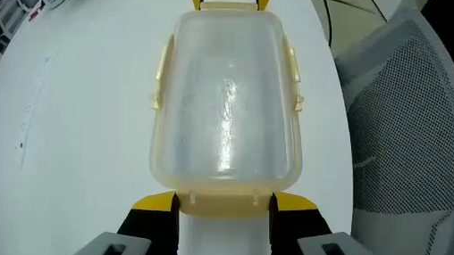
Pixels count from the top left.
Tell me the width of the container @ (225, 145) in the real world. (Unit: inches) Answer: 4.4 in
